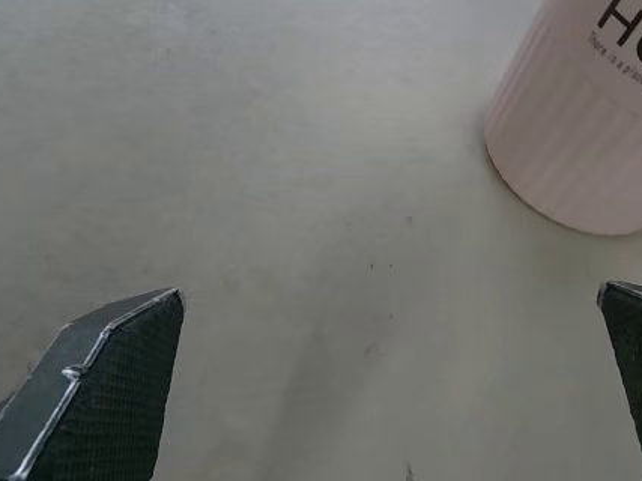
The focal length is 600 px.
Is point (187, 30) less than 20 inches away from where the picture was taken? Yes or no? yes
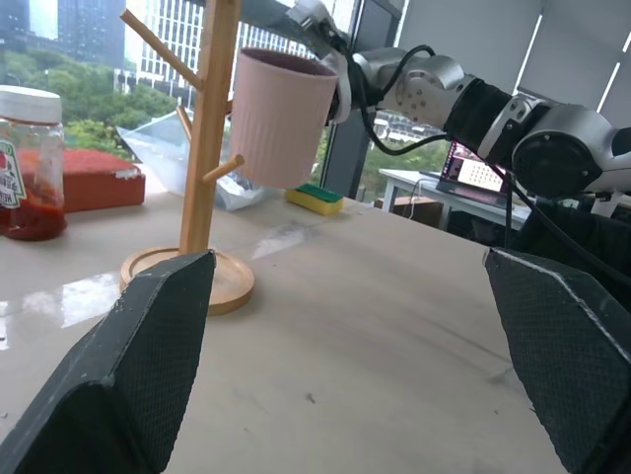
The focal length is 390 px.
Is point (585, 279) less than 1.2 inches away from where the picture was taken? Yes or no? no
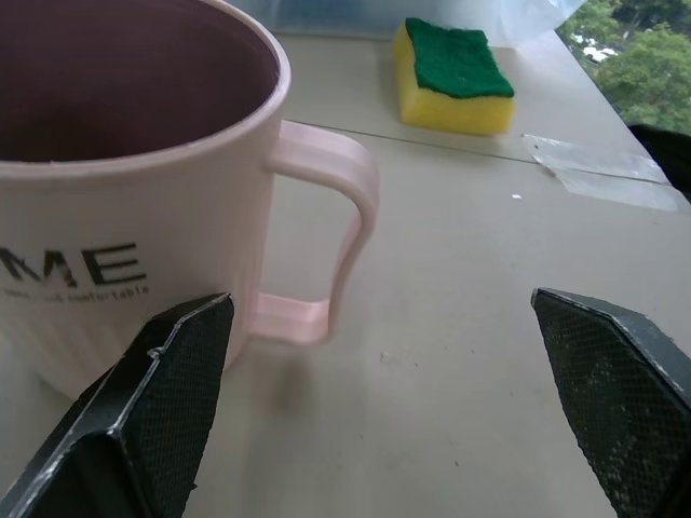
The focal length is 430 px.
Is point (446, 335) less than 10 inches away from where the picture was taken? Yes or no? yes
